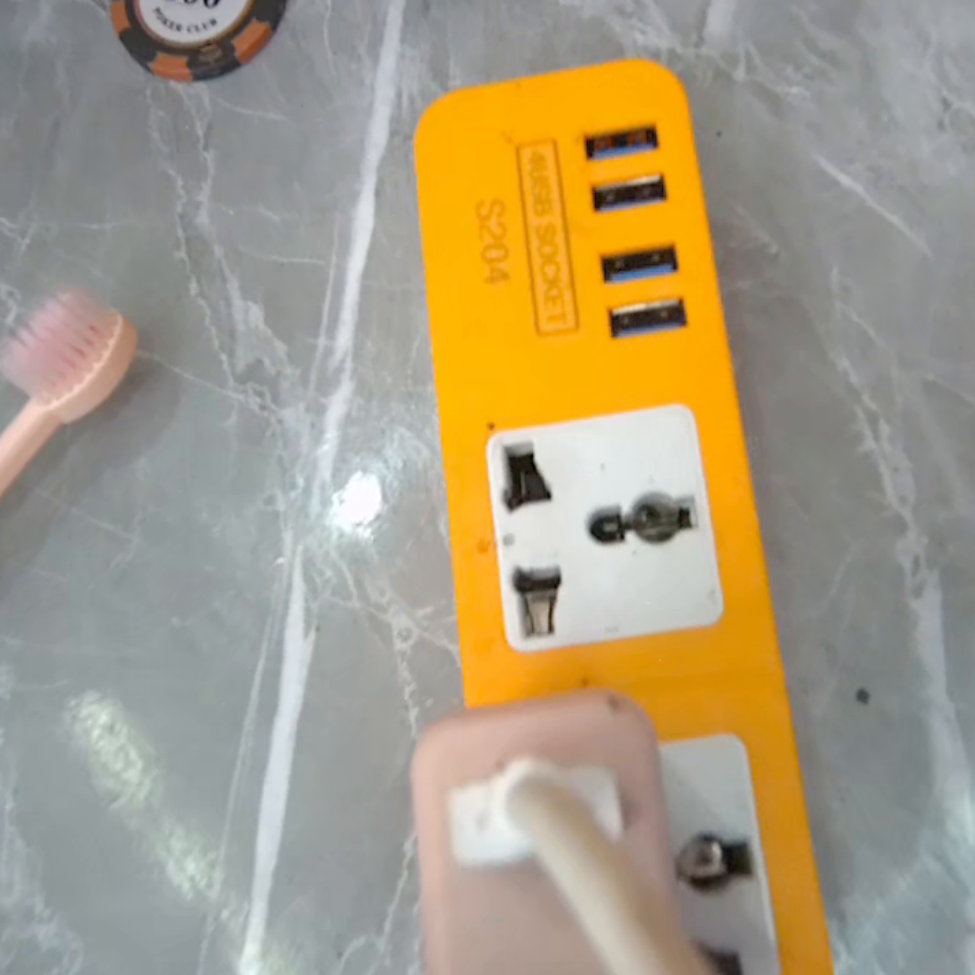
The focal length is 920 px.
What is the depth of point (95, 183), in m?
0.198
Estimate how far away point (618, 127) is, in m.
0.158
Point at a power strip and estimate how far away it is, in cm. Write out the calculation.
Location: (606, 540)
Edges: (458, 621), (764, 569)
Span in pixels = sqrt((764 - 458)**2 + (621 - 569)**2) = 310 px
Real span ~ 4.8 cm
Distance = focal length * real span / span in pixels = 920 * 4.8 / 310 = 14.2 cm
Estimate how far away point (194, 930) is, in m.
0.166
